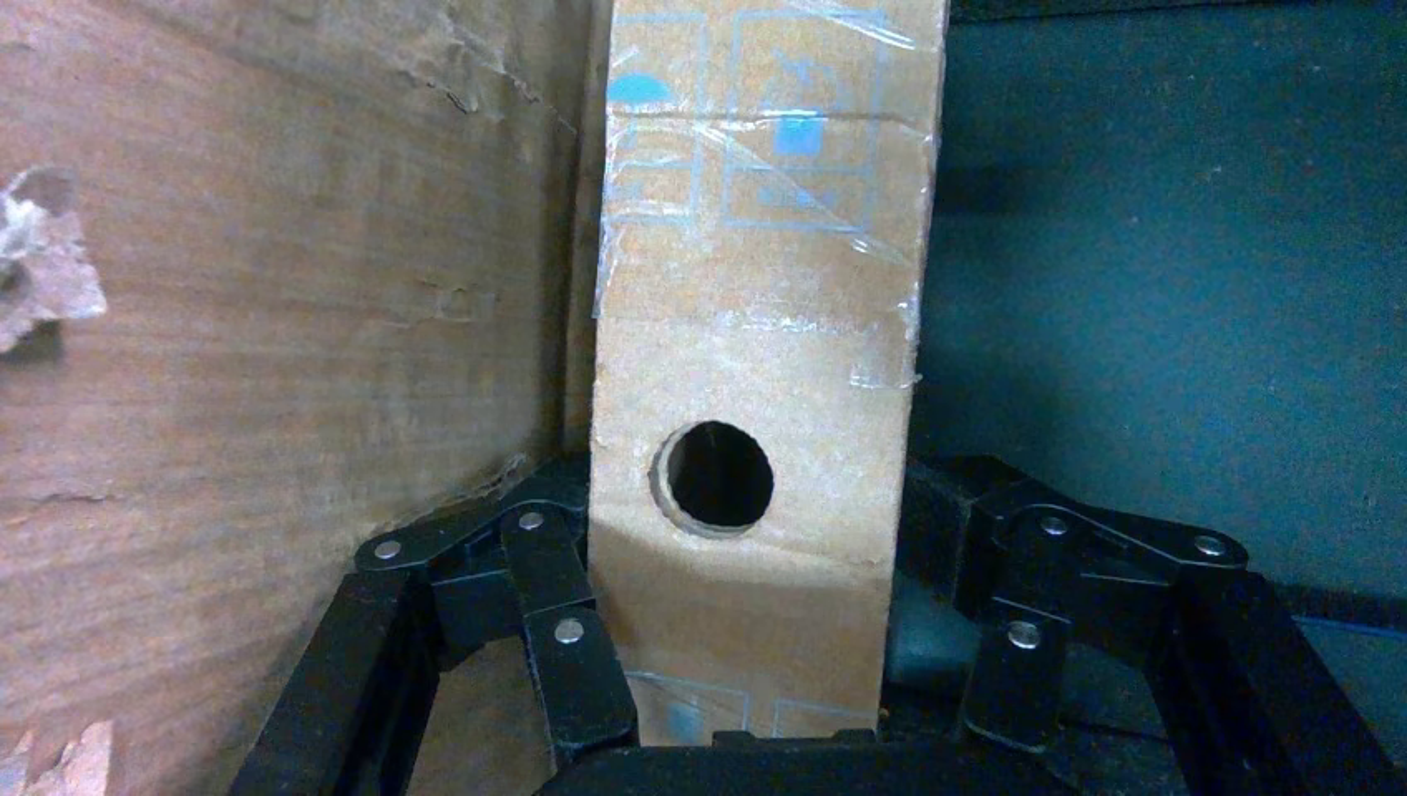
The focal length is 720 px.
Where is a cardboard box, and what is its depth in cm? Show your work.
Position in the image: (757, 398)
Edge pixels: (594, 361), (917, 378)
Apparent size = sqrt((917 - 594)**2 + (378 - 361)**2) = 323 px
Actual size ~ 5.3 cm
Distance from the camera = focal length * actual size / apparent size = 720 * 5.3 / 323 = 11.8 cm
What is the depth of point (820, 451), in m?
0.115
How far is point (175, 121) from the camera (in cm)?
8.4
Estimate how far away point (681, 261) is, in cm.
11.8
